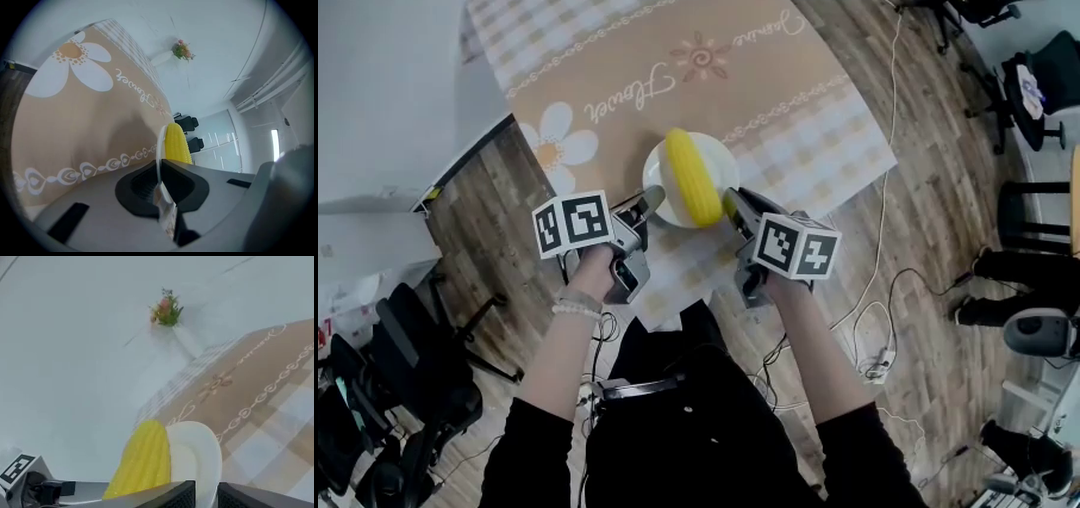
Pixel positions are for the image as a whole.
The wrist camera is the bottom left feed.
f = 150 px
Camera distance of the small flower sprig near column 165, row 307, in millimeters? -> 698 millimeters
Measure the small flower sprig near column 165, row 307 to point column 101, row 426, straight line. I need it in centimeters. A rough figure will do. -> 76 centimeters
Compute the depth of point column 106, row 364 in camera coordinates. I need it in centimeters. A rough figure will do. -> 87 centimeters
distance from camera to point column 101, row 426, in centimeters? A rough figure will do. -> 93 centimeters
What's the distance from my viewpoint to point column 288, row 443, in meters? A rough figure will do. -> 0.08 meters
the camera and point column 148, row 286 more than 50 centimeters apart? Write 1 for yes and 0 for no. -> 1
